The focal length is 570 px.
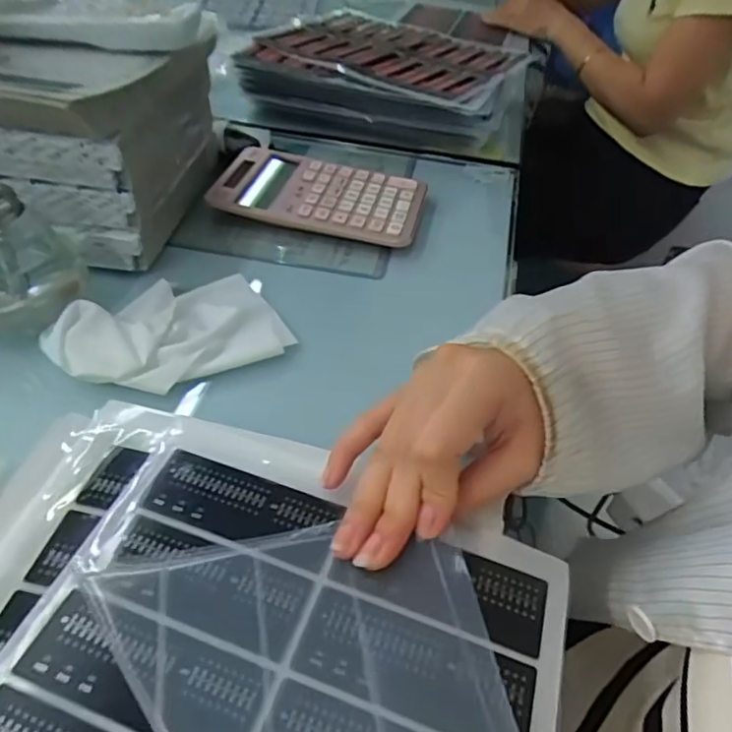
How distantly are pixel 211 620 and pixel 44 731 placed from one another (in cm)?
6.5

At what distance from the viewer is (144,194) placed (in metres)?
0.415

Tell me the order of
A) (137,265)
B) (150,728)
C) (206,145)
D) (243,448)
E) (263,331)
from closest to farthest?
1. (150,728)
2. (243,448)
3. (263,331)
4. (137,265)
5. (206,145)

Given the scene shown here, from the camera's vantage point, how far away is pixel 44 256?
394mm

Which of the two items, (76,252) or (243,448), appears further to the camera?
(76,252)

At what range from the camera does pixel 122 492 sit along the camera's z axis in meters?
0.274

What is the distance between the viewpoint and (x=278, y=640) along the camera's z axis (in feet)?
0.760

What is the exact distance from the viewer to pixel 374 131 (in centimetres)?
59.4

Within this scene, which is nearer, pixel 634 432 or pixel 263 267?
pixel 634 432

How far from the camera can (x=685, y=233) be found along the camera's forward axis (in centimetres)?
119.0

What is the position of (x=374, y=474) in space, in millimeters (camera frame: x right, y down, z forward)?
(4, 50, 262)

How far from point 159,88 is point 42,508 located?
1.014ft

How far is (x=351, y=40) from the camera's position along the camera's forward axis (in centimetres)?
67.4

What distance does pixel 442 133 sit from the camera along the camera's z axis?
0.582m

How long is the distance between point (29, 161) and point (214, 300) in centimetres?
14.6

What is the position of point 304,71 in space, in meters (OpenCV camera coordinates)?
(-0.064, -0.309, 0.599)

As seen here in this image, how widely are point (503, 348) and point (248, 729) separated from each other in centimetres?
18.5

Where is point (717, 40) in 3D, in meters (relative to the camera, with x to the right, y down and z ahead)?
(0.474, -0.438, 0.771)

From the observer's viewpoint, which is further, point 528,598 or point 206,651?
point 528,598

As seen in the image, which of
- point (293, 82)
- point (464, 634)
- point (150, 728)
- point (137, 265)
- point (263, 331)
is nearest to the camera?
point (150, 728)

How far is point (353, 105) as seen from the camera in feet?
1.928

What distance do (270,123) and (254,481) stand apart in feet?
1.617

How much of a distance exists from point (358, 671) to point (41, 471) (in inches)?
7.04
